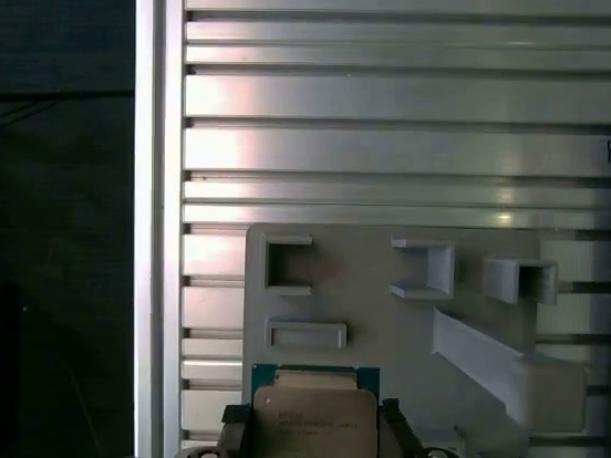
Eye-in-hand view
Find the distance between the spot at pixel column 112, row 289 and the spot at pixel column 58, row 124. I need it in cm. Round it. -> I get 47cm.
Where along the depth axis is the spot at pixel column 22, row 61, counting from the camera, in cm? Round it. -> 118cm.
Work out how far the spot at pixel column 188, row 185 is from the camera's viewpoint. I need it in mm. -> Roughly 331mm from the viewpoint.
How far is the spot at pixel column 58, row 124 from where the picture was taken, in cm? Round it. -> I'd say 116cm.
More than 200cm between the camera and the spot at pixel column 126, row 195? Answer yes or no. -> No
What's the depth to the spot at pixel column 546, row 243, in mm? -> Roughly 338mm from the viewpoint.
